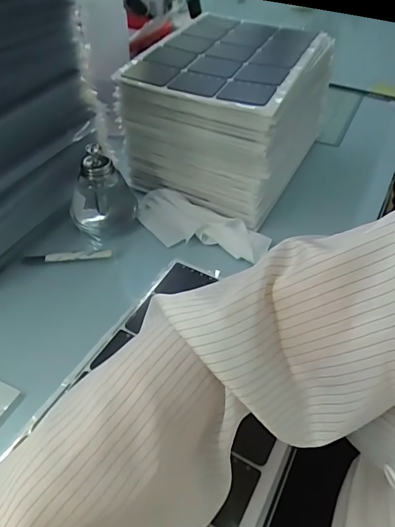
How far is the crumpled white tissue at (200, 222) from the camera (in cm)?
52.7
